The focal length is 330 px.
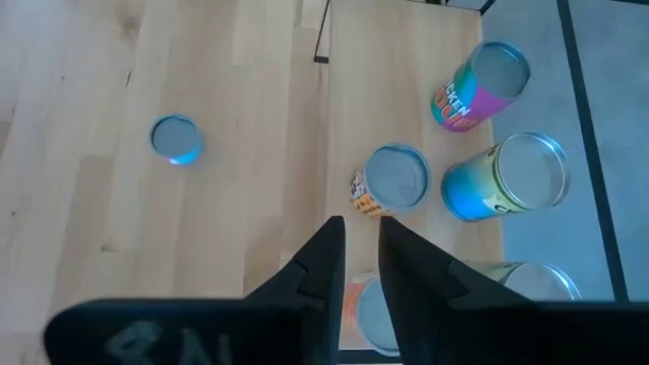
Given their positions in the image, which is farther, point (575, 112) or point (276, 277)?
point (575, 112)

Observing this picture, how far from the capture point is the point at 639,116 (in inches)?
67.72

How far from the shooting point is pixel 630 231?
1.546 meters

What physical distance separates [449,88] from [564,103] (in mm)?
1760

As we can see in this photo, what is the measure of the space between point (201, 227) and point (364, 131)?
26.4 cm

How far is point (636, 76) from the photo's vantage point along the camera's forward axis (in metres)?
1.783

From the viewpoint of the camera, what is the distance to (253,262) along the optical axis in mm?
456

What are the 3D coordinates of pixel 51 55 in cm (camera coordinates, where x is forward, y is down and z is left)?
(48.0, -18.6, 40.3)

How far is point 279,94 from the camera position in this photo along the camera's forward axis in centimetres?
51.9

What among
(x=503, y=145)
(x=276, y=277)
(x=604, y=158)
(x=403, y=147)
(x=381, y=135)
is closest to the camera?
(x=276, y=277)

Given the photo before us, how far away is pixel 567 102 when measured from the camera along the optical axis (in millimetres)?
1678

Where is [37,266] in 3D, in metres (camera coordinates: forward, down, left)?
(0.415, 0.110, 0.367)

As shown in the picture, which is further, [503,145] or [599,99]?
[599,99]

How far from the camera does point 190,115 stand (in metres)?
0.490

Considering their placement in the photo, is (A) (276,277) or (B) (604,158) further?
(B) (604,158)

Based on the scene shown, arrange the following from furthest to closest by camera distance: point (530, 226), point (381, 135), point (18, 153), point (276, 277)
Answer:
1. point (530, 226)
2. point (18, 153)
3. point (381, 135)
4. point (276, 277)

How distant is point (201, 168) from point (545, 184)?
1.366 ft

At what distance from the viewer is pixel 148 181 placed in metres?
0.459

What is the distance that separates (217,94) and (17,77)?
0.915 ft

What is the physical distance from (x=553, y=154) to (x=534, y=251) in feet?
4.705

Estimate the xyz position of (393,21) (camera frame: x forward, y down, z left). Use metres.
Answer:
(0.400, -0.196, -0.088)

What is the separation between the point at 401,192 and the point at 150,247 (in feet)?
1.133

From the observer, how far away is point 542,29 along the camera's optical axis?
5.817 ft
